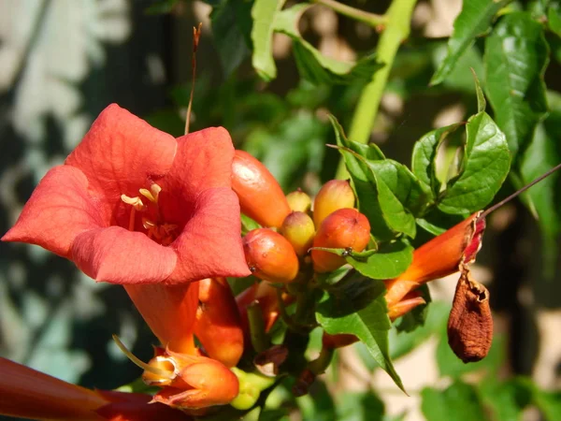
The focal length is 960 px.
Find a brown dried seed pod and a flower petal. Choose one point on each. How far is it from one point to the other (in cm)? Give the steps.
Brown dried seed pod: pixel (470, 320), depth ≈ 19.5 cm
Flower petal: pixel (122, 154), depth ≈ 20.6 cm
Difference in the image plane ≈ 8.1 cm
Depth difference = 20.6 - 19.5 = 1.1 cm
Distance = √(difference in the image plane² + depth difference²) = √(8.1² + 1.1²) = 8.2 cm
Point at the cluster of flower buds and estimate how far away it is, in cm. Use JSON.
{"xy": [295, 224], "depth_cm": 21.1}
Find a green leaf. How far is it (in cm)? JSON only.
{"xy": [517, 78], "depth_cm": 23.5}
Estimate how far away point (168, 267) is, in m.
0.183
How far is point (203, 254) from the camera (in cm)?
18.2
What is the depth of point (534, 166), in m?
0.259
